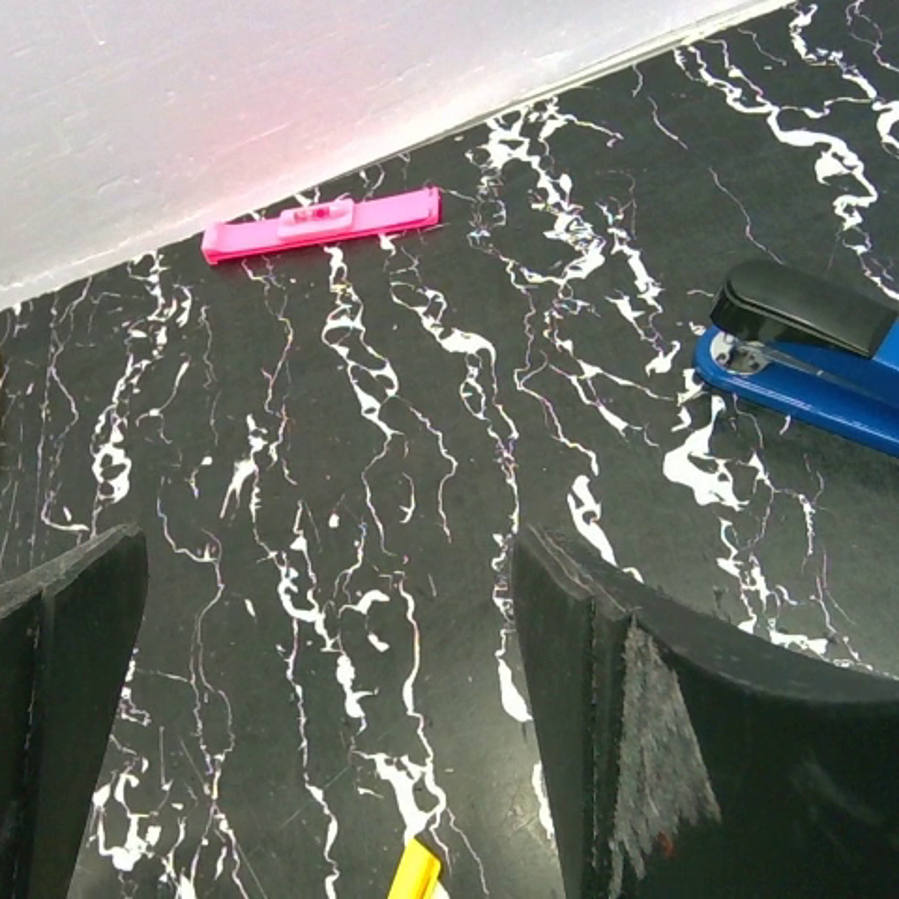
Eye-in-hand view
### Swinging the camera to the left, is the blue stapler at (798, 345) lost from view earlier or later than the middle of the current shot?
earlier

### Cropping steadily from the right border, which object starts losing pixels first: the yellow cap at (418, 869) or the blue stapler at (798, 345)?
the blue stapler

